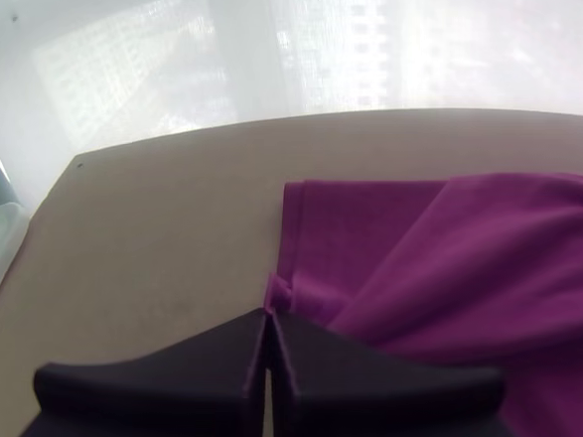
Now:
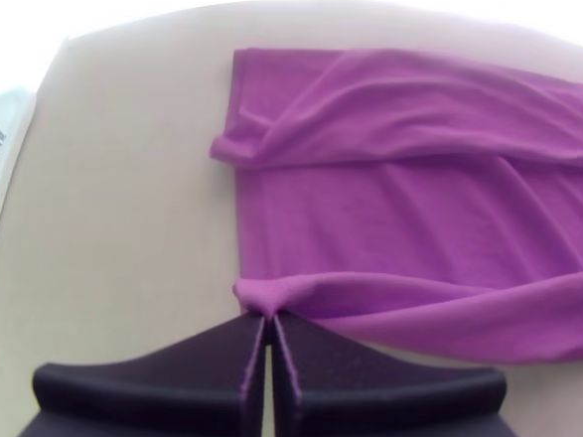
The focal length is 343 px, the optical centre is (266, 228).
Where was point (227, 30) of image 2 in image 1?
[276, 153]
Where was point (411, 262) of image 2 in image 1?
out of view
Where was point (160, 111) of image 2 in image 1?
[172, 271]
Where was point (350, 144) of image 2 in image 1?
[476, 342]
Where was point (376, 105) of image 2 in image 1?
[506, 267]
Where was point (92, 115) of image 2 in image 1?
[84, 261]
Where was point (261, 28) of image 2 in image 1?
[322, 150]
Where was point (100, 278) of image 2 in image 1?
out of view
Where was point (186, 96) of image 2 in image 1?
[211, 251]
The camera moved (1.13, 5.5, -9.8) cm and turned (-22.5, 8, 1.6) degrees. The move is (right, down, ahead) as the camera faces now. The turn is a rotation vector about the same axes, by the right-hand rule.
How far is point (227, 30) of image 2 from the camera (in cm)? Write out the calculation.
In image 1: (276, 153)
Lens distortion: too large to triangulate
Depth by eye ≈ 31.5 cm
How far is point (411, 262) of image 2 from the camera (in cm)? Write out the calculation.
In image 1: out of view, so can't triangulate
Depth by eye ≈ 21.0 cm
